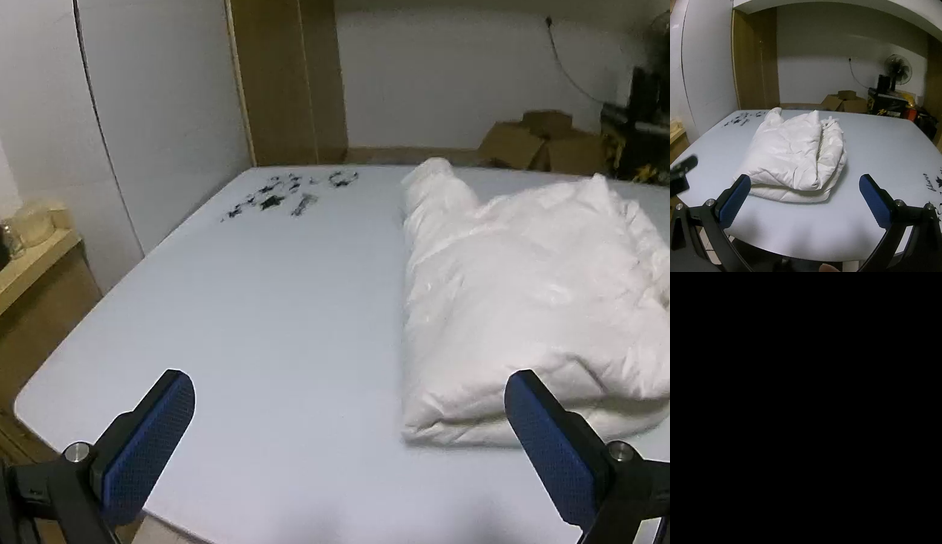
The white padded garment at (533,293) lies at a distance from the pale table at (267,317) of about 30.8 cm.
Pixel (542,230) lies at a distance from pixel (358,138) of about 179.6 cm.
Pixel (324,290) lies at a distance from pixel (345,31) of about 174.8 cm.
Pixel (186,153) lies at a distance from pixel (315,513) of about 72.8 cm.
